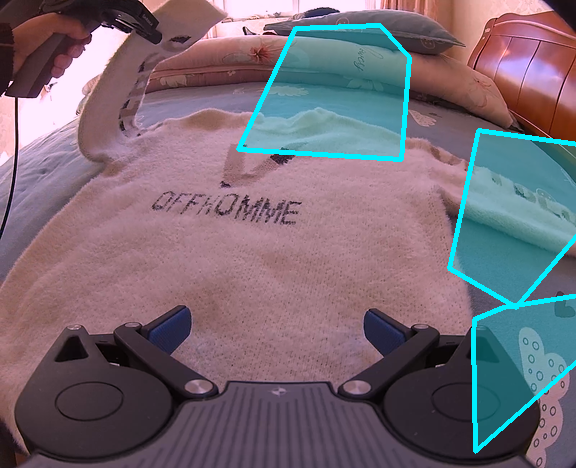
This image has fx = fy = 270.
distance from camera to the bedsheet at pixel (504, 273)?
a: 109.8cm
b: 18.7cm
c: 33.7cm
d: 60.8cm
b

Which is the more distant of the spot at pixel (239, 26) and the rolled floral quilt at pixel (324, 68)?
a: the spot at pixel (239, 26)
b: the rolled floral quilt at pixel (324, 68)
a

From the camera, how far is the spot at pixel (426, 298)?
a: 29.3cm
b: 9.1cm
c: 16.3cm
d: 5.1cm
c

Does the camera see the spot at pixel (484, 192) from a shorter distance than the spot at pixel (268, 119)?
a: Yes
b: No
a

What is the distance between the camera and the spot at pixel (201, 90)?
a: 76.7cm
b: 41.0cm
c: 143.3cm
a

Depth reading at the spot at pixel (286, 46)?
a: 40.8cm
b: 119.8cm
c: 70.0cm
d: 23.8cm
c

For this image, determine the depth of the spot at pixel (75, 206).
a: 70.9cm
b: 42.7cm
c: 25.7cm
c

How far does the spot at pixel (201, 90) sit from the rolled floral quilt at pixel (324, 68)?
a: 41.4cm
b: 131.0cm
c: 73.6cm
a

